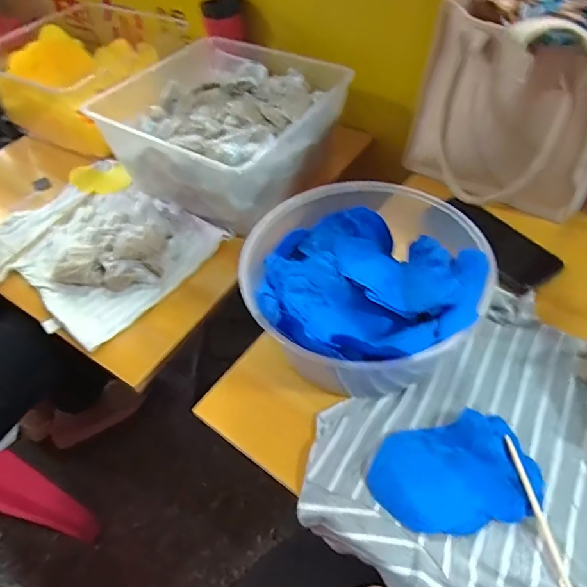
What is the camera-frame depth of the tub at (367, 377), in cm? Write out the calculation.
Opposite edges: (238, 284), (495, 284)
Physical size parallel to the image plane ≈ 26.3 cm
Apparent size = 495 - 238 = 257 px
Focal length ≈ 440 px
Distance = focal length · physical size / apparent size = 440 · 26.3 / 257 = 45.0 cm
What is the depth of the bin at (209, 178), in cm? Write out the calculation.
Opposite edges: (93, 98), (301, 190)
Physical size parallel to the image plane ≈ 36.1 cm
Apparent size = √((301 - 93)² + (190 - 98)²) = 227 px
Distance = focal length · physical size / apparent size = 440 · 36.1 / 227 = 70.0 cm
